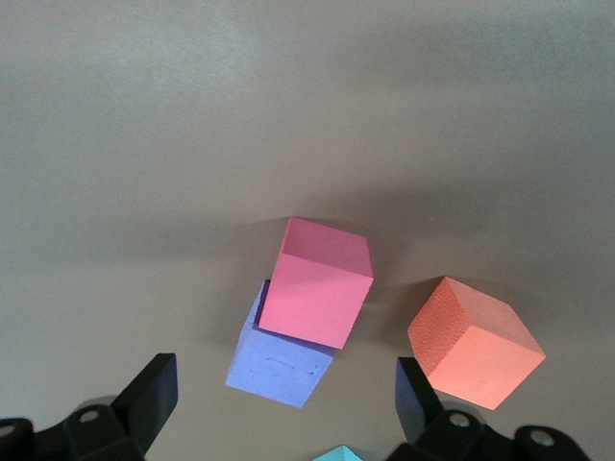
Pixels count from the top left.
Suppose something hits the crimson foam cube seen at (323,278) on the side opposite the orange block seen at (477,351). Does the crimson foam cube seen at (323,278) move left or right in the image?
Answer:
Right.
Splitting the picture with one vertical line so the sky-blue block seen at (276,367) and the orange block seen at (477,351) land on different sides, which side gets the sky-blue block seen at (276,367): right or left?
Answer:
Left.
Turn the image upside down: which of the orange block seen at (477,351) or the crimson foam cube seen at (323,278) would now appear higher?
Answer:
The orange block.
